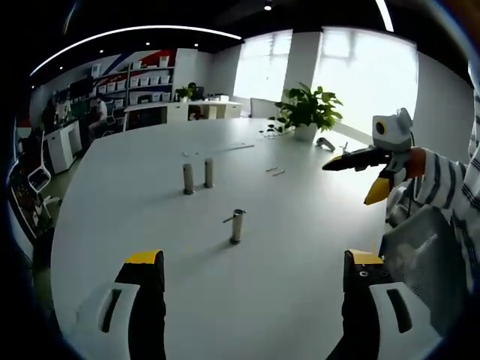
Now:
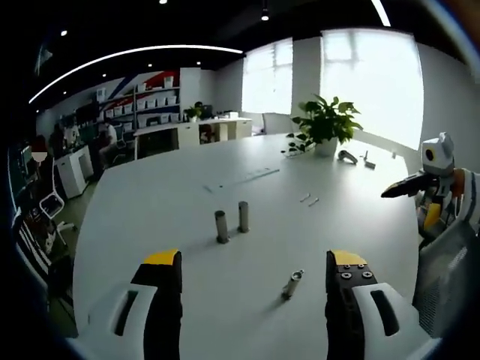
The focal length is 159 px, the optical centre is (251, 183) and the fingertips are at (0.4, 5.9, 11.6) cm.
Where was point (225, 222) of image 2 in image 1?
[191, 175]
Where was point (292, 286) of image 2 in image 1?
[237, 227]
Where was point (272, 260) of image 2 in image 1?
[228, 211]
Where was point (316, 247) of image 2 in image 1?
[271, 206]
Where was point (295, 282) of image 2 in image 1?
[238, 220]
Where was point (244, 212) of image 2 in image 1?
[209, 168]
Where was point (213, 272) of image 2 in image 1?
[174, 215]
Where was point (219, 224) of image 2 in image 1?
[186, 177]
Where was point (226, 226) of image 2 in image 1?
[192, 179]
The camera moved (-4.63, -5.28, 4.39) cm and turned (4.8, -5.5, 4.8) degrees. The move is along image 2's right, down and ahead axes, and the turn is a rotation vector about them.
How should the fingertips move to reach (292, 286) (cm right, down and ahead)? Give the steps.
Match in image 1: (237, 227)
Lens distortion: too large to triangulate
Depth ≈ 16.8 cm
Right of the camera ≈ 5.4 cm
Down from the camera ≈ 13.3 cm
Offset = (right, down, depth) − fingertips = (5.4, 13.3, 16.8) − (0.4, 5.9, 11.6) = (5.0, 7.4, 5.2) cm
Between the fingers? no
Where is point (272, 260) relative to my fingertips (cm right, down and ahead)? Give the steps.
Match in image 1: (228, 211)
Lens distortion: too large to triangulate
Depth ≈ 25.4 cm
Right of the camera ≈ 3.8 cm
Down from the camera ≈ 13.5 cm
Offset = (right, down, depth) − fingertips = (3.8, 13.5, 25.4) − (0.4, 5.9, 11.6) = (3.4, 7.6, 13.8) cm
Between the fingers? no
